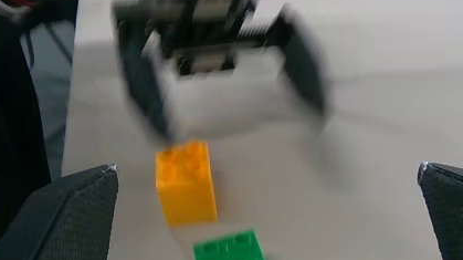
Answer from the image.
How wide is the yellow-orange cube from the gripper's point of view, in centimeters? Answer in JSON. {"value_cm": 2.9}
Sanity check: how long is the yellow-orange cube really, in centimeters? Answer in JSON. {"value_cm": 4.6}
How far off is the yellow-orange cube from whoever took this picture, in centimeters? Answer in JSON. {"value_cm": 24.2}
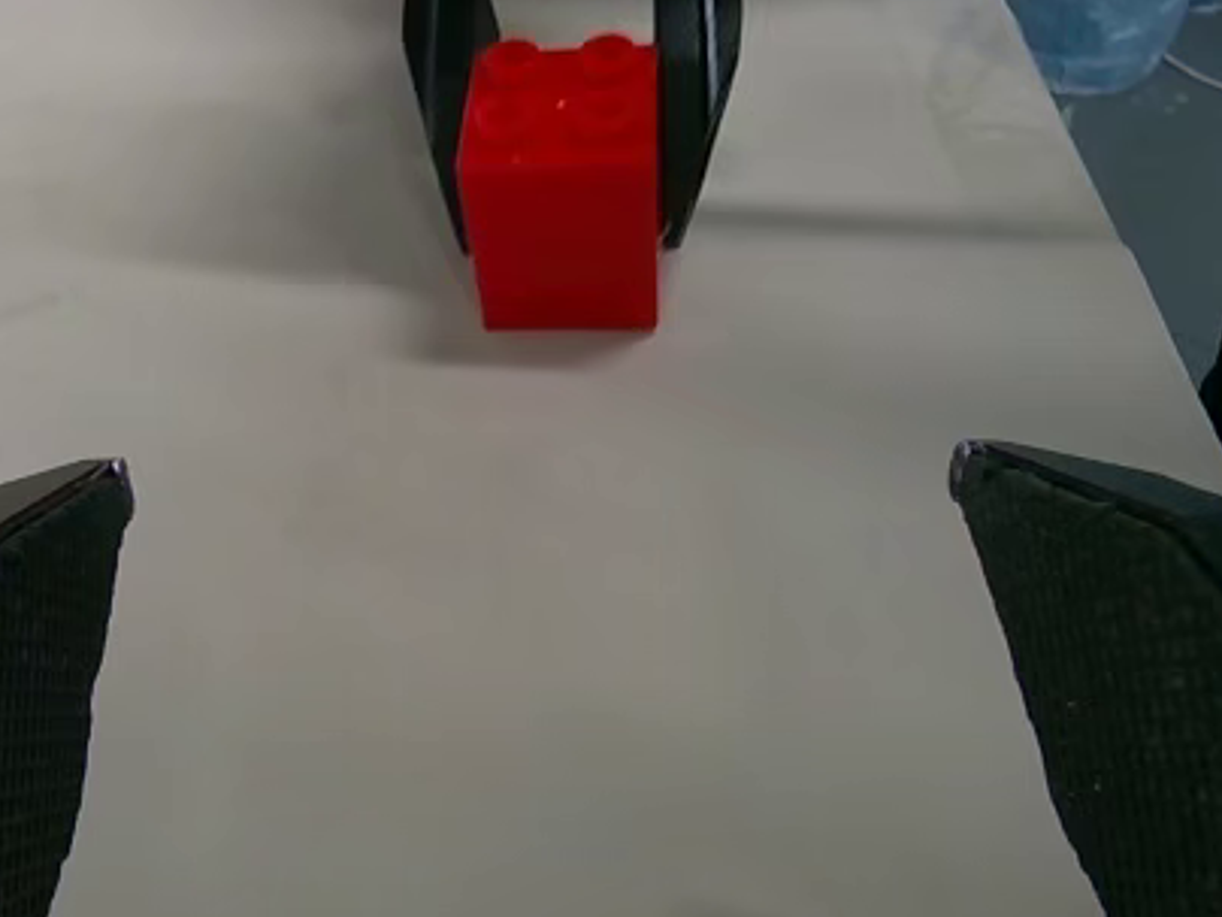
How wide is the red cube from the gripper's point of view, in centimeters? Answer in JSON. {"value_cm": 3.1}
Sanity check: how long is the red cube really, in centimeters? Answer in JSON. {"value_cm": 4.6}
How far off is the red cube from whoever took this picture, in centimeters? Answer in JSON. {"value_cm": 18.8}
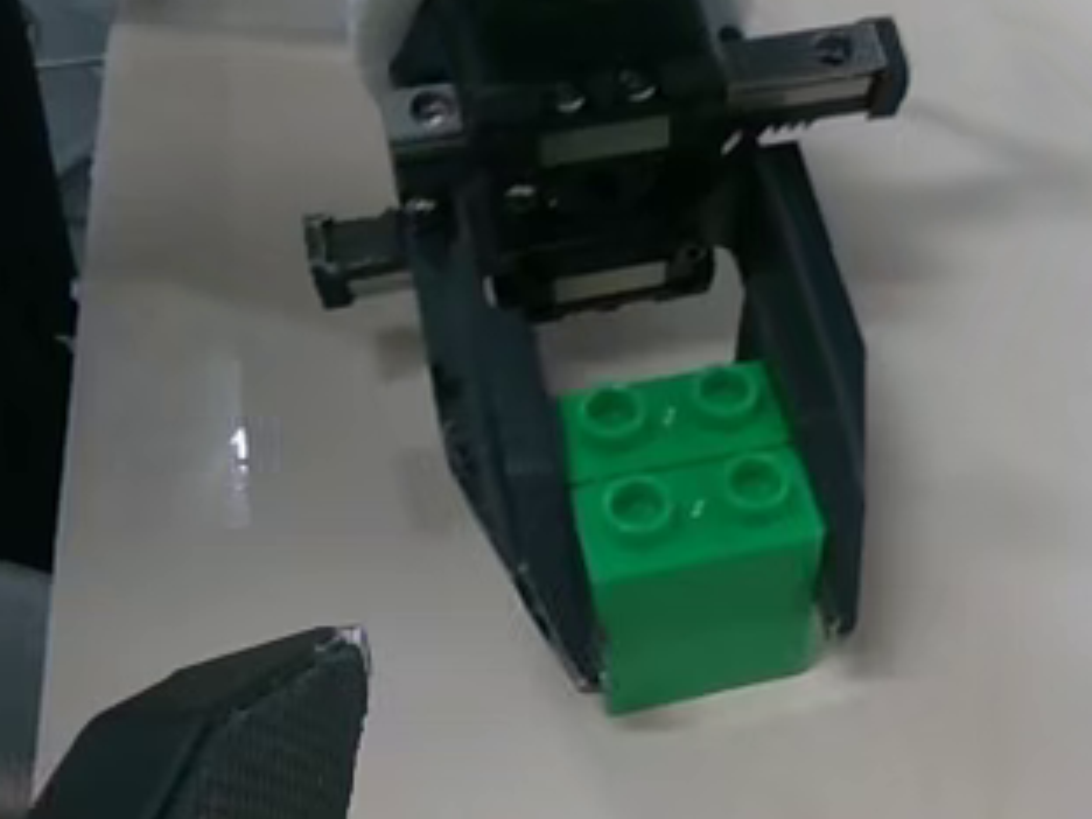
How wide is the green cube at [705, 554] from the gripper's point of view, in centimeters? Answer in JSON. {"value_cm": 2.9}
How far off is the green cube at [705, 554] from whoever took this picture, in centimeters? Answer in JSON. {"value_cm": 17.5}
